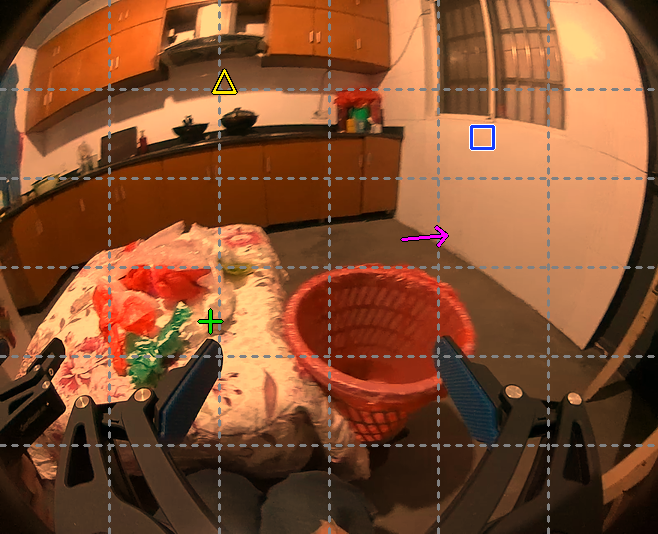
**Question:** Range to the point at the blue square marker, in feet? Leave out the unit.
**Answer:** 4.0

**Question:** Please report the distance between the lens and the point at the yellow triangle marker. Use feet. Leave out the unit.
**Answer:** 5.5

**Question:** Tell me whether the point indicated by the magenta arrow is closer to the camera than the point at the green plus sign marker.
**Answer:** No.

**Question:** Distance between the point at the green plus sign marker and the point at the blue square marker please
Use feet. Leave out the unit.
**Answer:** 5.5

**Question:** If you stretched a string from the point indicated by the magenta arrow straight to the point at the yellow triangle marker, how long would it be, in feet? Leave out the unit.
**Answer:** 7.5

